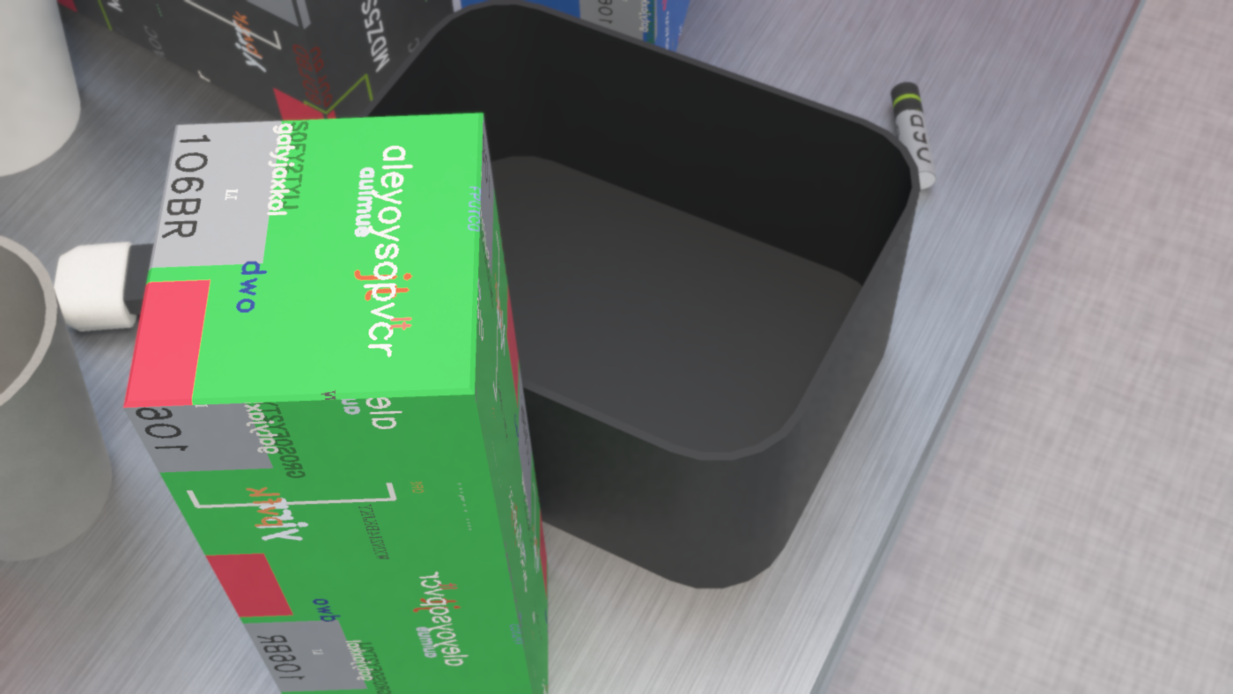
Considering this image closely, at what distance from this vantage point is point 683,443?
48.3cm

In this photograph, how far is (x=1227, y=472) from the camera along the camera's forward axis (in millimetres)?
1465

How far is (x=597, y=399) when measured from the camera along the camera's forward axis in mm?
493

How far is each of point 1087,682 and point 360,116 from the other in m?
1.077

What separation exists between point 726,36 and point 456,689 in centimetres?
31.2

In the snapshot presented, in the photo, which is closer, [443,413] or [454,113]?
[443,413]

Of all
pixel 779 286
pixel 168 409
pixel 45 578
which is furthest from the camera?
pixel 779 286

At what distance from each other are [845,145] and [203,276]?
0.248m

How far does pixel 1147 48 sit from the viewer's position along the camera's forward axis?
1790 mm

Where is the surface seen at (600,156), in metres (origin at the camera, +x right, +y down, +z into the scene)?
(-0.006, -0.068, 0.536)

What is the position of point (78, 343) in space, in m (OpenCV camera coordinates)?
(-0.183, -0.001, 0.516)

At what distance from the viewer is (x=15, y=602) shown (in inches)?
18.15

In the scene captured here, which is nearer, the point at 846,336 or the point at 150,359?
the point at 150,359

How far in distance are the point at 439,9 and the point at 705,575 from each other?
0.829ft

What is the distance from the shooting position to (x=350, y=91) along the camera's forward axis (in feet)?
1.812

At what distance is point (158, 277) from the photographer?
10.89 inches

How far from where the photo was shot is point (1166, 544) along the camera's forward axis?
4.667 ft
